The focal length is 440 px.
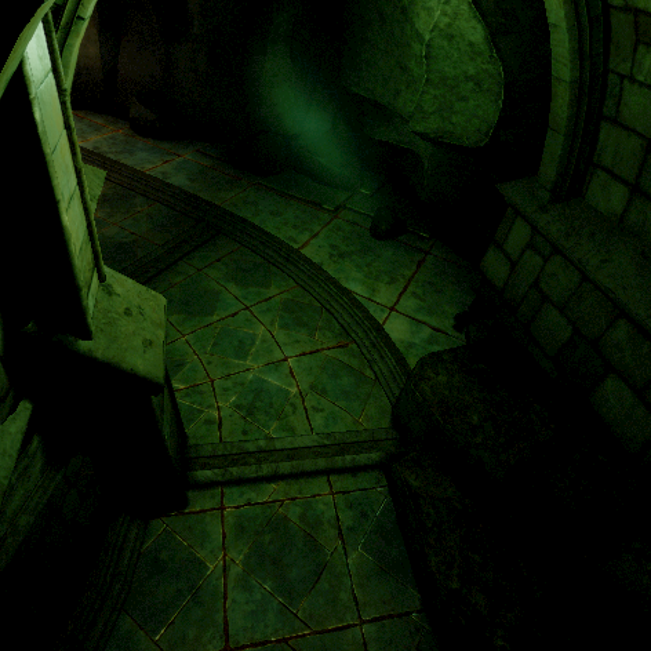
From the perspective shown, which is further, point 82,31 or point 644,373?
point 644,373

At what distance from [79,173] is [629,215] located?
574 cm

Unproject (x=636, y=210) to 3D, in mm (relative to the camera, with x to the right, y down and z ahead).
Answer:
(3600, -1355, 5067)

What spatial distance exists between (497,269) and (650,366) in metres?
2.77

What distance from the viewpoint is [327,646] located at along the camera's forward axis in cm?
418

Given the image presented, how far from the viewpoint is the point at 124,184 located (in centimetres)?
915

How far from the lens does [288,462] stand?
5255 millimetres

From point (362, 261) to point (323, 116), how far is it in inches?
158

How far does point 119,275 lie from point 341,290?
423 centimetres

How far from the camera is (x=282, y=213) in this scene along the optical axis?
8844 millimetres

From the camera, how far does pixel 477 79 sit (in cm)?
552

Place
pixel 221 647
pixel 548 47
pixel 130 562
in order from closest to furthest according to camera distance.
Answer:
pixel 221 647 < pixel 130 562 < pixel 548 47

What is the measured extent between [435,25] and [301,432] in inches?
206

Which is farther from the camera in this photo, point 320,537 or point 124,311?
point 320,537

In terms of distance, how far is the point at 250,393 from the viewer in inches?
233

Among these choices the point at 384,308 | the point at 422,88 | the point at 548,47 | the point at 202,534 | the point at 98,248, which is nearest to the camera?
the point at 98,248

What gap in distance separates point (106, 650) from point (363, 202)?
8.29 meters

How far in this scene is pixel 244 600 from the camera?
4.31 metres

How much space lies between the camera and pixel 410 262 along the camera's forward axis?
8.25 meters

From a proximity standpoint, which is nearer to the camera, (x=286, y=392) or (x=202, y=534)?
(x=202, y=534)

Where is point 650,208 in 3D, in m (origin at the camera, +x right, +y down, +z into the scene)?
(3.62, -1.32, 4.89)

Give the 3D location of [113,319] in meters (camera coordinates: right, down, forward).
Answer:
(-1.57, -0.06, 3.25)

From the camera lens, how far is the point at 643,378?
16.5 ft
